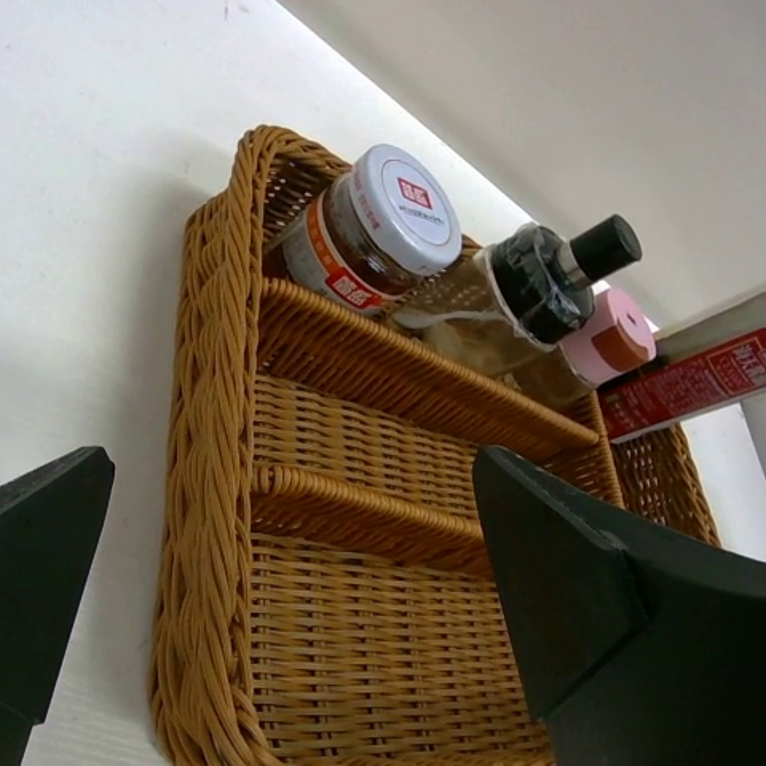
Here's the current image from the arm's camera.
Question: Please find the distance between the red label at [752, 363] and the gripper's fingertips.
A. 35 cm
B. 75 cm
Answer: A

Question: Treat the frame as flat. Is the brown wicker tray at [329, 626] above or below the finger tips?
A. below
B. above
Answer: A

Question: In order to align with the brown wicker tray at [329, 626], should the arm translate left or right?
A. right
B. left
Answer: A

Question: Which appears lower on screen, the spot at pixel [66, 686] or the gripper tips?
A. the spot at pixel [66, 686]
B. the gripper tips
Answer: A

